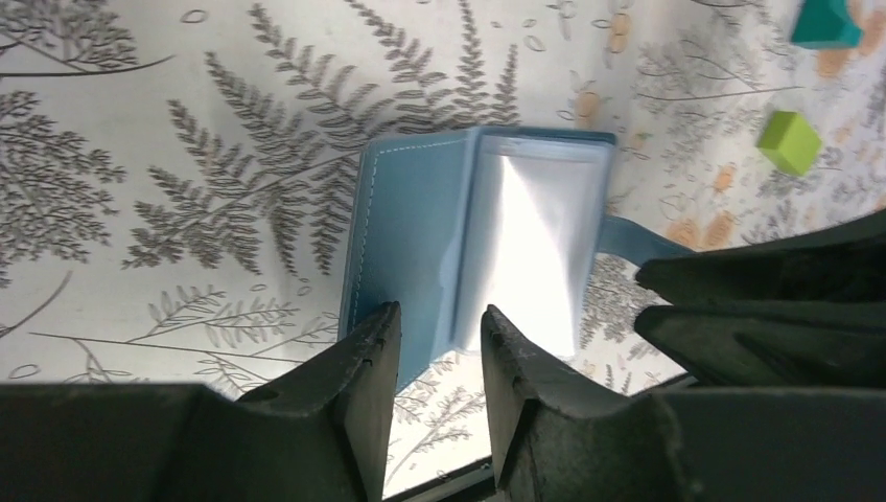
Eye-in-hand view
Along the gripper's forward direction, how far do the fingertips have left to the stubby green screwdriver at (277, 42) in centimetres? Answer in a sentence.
The camera can't see the stubby green screwdriver from here.
Point to the lime-green cube, then give the depth in centimetres.
(789, 141), 27.6 cm
